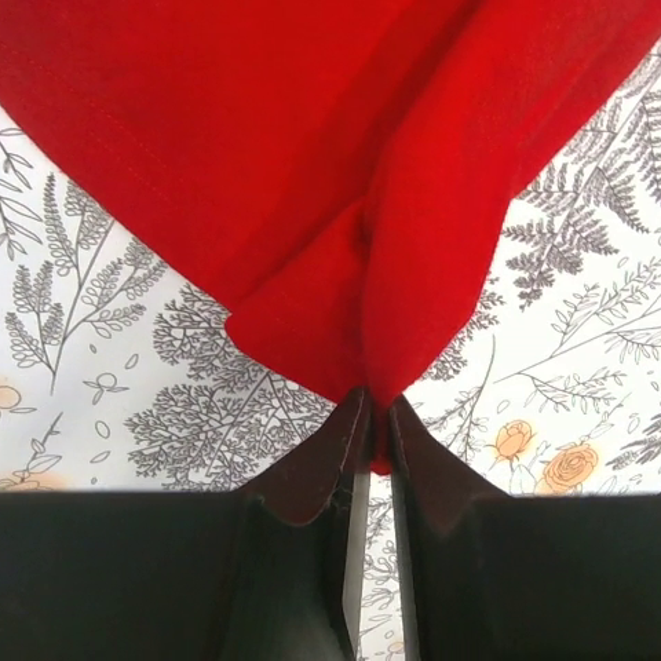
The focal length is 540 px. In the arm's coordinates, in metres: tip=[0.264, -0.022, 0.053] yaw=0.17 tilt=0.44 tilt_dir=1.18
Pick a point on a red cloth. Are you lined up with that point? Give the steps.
Red cloth: pixel (324, 159)
Spot straight below the gripper: (376, 400)
Error right in the picture ≈ -0.006 m
Error up in the picture ≈ 0.058 m
Picture right, in the arm's axes = (cos(yaw), sin(yaw)) = (cos(0.17), sin(0.17)) = (0.986, 0.169)
Picture up, in the arm's axes = (-sin(yaw), cos(yaw)) = (-0.169, 0.986)
Move = error right * picture right + error up * picture up = -0.006 * (0.986, 0.169) + 0.058 * (-0.169, 0.986) = (-0.016, 0.056) m
Target = tip + move = (0.264, -0.022) + (-0.016, 0.056) = (0.248, 0.034) m
Distance to move = sqrt((-0.016)^2 + 0.056^2) = 0.058 m
Lined up (within 0.02 m)? 0.058 >= 0.02, so no
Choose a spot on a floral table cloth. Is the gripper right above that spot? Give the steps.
Floral table cloth: pixel (657, 302)
Spot straight below the gripper: (376, 400)
Error right in the picture ≈ 0.123 m
Error up in the picture ≈ -0.003 m
Picture right, in the arm's axes = (cos(yaw), sin(yaw)) = (cos(0.17), sin(0.17)) = (0.986, 0.169)
Picture up, in the arm's axes = (-sin(yaw), cos(yaw)) = (-0.169, 0.986)
Move = error right * picture right + error up * picture up = 0.123 * (0.986, 0.169) + (-0.003) * (-0.169, 0.986) = (0.122, 0.018) m
Target = tip + move = (0.264, -0.022) + (0.122, 0.018) = (0.386, -0.004) m
Distance to move = sqrt(0.122^2 + 0.018^2) = 0.123 m
Lined up (within 0.02 m)? 0.123 >= 0.02, so no
